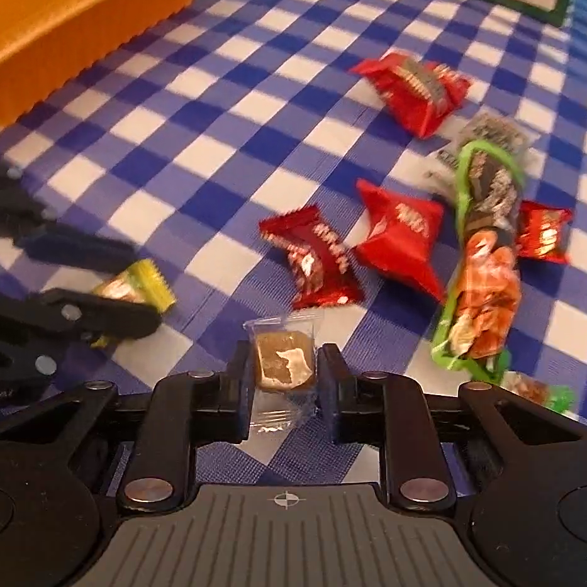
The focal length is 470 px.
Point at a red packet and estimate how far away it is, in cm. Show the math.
Location: (316, 253)
Edge pixels: (290, 212), (331, 305)
Apparent size = √((331 - 290)² + (305 - 212)²) = 102 px
Real size ≈ 4.9 cm
Depth = focal length × real size / apparent size = 470 × 4.9 / 102 = 22.6 cm
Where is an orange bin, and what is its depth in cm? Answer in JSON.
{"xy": [40, 40], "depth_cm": 26.1}
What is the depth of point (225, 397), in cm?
9.4
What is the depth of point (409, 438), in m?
0.07
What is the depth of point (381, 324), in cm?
20.6
